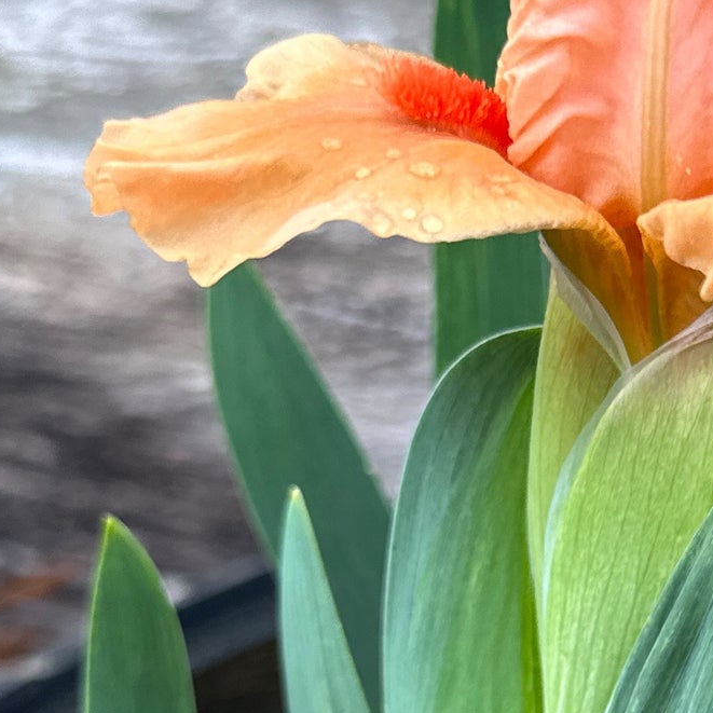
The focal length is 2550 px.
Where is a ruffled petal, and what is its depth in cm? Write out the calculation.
Position in the image: (318, 161)
Opposite edges: (86, 165), (593, 210)
Span in the image = √((593 - 86)² + (210 - 165)²) = 509 px
True span ≈ 4.2 cm
Distance from the camera = focal length · true span / span in the image = 2550 · 4.2 / 509 = 21.0 cm
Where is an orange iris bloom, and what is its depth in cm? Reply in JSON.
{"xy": [676, 57], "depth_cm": 21.5}
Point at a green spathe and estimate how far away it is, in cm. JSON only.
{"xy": [643, 510], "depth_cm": 22.1}
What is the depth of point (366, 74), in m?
0.23
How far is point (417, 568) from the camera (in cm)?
23.8
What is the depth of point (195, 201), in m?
0.21
